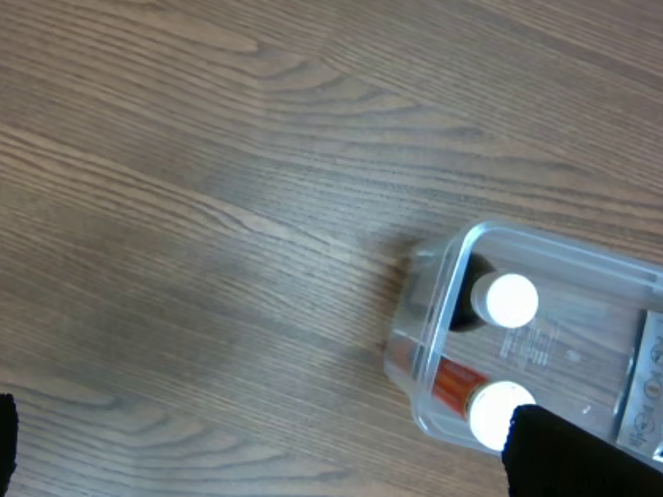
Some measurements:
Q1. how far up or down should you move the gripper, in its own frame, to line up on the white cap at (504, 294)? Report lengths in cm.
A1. Down: 8.4 cm

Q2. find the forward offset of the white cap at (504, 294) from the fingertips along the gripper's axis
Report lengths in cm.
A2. Approximately 17.9 cm

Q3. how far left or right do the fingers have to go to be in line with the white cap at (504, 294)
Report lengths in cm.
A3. Right: 14.0 cm

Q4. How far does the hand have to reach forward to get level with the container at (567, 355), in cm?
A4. Approximately 25.2 cm

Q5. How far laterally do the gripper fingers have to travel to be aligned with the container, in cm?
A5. Right: 24.4 cm

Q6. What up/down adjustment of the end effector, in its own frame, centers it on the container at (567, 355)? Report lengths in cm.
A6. Down: 18.7 cm

